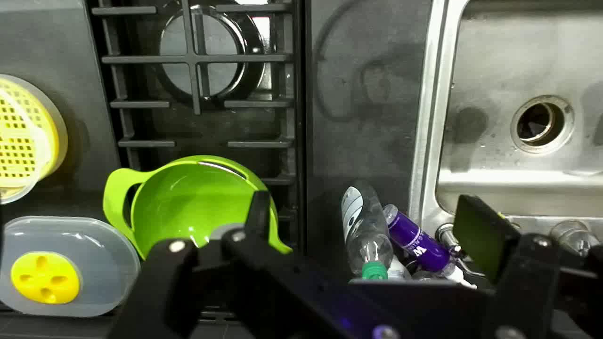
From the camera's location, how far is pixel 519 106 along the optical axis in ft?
1.734

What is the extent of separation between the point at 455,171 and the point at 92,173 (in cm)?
57.2

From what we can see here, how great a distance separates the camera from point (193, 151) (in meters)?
0.538

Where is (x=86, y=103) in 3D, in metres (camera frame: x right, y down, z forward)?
(-0.301, -0.092, 0.483)

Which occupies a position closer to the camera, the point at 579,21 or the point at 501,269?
the point at 501,269

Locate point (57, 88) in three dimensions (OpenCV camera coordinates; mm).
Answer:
(-337, -112, 477)

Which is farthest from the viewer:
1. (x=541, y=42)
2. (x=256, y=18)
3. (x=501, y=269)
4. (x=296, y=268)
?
(x=541, y=42)

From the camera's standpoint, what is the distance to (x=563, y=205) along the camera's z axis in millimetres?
571

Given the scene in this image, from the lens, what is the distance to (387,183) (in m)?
0.585

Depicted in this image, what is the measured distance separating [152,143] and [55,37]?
0.178 m

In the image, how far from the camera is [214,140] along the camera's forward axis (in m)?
0.530

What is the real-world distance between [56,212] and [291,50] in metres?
0.445

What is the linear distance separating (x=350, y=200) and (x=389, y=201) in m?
0.081

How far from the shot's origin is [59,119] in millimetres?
489

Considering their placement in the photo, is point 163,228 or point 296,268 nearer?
point 296,268

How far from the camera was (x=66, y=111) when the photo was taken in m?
0.488

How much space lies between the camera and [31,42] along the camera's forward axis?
45.4cm

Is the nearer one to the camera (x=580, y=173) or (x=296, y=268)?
(x=296, y=268)

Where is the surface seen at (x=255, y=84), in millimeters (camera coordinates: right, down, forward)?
(-66, -119, 481)

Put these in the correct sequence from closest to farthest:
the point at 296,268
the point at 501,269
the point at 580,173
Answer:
1. the point at 296,268
2. the point at 501,269
3. the point at 580,173

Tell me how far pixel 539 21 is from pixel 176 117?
21.05 inches

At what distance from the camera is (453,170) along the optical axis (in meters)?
0.573

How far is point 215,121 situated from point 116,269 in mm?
270
